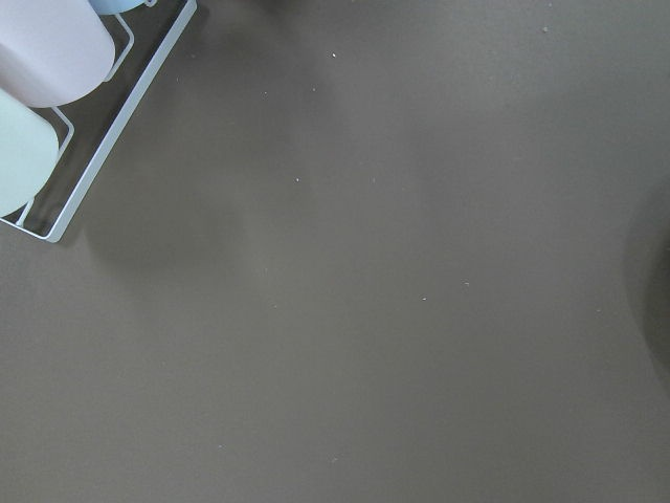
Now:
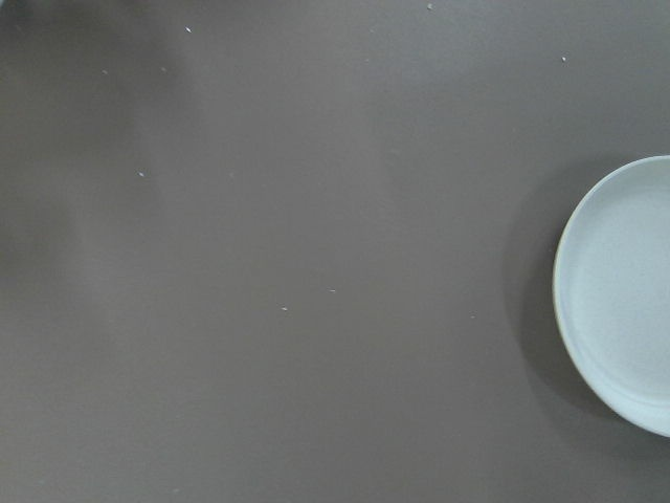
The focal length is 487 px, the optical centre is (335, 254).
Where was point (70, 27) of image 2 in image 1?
[236, 55]
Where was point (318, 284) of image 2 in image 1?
[453, 276]
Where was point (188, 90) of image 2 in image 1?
[335, 106]
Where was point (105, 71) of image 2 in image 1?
[265, 91]
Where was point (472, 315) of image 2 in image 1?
[595, 306]
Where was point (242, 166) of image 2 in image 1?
[382, 170]
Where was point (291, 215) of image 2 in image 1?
[427, 213]
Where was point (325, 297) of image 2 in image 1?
[459, 287]
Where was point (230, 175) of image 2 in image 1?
[373, 179]
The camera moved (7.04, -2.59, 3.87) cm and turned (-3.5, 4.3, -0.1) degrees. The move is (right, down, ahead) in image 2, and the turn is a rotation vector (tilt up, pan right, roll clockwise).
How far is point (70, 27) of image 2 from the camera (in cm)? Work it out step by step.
Same point in image 1: (236, 55)
Lens distortion: small
Without the rotation = (236, 55) rotated by (3.5, -4.3, 0.1) degrees = (194, 15)
Disparity in x = 194 − 70 = 124 px
Pixels from centre = 194 − 335 = -141 px
Depth = (focal length × move right − pixels from centre × move ahead) ÷ disparity = (487 × 7.04 − (-141) × 3.87) ÷ 124 = (3428.48 − (-545.67)) ÷ 124 = 3974.15 ÷ 124 = 32.0 cm
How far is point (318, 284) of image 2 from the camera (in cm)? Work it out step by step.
Same point in image 1: (453, 276)
Lens distortion: small
Without the rotation = (453, 276) rotated by (3.5, -4.3, 0.1) degrees = (415, 246)
Disparity in x = 415 − 318 = 97 px
Pixels from centre = 415 − 335 = 80 px
Depth = (focal length × move right − pixels from centre × move ahead) ÷ disparity = (487 × 7.04 − 80 × 3.87) ÷ 97 = (3428.48 − 309.6) ÷ 97 = 3118.88 ÷ 97 = 32.2 cm
